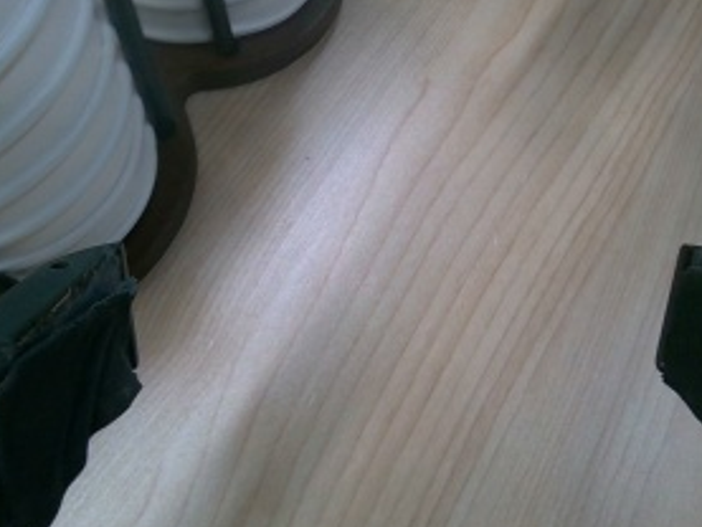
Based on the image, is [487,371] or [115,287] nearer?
[115,287]

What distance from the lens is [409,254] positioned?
17.8 centimetres

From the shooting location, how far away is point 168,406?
15.7 centimetres

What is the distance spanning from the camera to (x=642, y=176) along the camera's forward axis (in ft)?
0.638

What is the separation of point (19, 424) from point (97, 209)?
9.1cm

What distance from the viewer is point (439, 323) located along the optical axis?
17.1 centimetres

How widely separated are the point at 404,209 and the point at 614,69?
104mm

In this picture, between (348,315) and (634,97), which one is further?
(634,97)

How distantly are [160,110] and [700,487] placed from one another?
0.632 feet

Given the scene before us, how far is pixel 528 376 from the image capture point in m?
0.167

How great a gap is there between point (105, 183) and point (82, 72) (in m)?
0.031

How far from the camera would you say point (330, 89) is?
0.198 metres

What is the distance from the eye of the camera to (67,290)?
0.242ft

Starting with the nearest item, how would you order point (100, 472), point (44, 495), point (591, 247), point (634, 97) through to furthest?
point (44, 495), point (100, 472), point (591, 247), point (634, 97)

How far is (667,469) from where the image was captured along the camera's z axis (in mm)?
161

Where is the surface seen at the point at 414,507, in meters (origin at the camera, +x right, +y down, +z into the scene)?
(0.017, 0.067, 0.152)

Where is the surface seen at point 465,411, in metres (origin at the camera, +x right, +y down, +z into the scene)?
(0.033, 0.043, 0.162)

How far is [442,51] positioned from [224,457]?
161 millimetres

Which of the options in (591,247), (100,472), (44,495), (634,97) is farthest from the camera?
(634,97)

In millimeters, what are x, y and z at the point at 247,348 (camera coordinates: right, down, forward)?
(-31, 25, 164)

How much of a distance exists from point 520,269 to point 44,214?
0.138 m

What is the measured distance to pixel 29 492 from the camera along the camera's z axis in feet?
0.211
